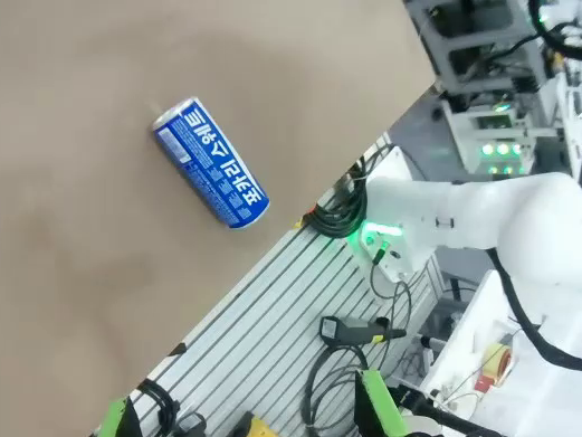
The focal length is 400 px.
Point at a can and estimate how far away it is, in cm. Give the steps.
Position in the image: (210, 162)
Endpoints: (169, 109), (254, 223)
Size in pixels = √((254 - 169)² + (223 - 109)²) = 142 px
True size ≈ 14.0 cm
Depth = focal length × true size / size in pixels = 400 × 14.0 / 142 = 39.4 cm
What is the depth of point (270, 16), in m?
0.431
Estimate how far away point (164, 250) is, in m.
0.409
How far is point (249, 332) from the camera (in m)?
0.657
